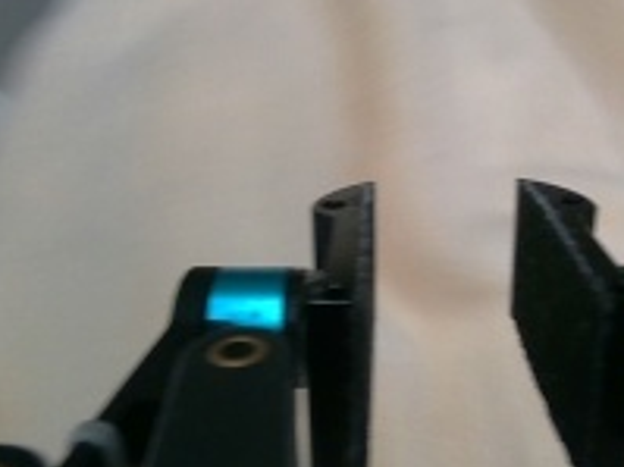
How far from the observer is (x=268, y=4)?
1.172 ft

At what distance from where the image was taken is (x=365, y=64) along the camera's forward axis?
1.110 feet

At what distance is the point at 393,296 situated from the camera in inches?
10.35

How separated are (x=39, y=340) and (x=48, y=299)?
0.016m

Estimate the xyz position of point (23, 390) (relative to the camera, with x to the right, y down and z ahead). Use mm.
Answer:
(-97, 53, 242)

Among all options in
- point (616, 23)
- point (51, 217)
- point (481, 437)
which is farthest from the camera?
point (616, 23)

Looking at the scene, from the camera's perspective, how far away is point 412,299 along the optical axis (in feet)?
0.861

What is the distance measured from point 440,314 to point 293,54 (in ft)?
0.510

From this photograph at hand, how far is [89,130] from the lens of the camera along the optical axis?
305 millimetres

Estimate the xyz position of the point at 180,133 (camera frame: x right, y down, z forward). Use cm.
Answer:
(-5.7, -4.4, 30.5)

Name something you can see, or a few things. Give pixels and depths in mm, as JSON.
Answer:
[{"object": "towel", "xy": [591, 95], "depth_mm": 330}]

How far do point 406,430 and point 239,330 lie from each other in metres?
0.171

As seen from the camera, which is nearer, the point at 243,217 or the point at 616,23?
the point at 243,217

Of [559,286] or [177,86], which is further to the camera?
[177,86]

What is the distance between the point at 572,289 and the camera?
0.085 m

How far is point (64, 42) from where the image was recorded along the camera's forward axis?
0.337 m

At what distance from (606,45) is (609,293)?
32.1cm

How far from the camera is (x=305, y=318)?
8.1cm
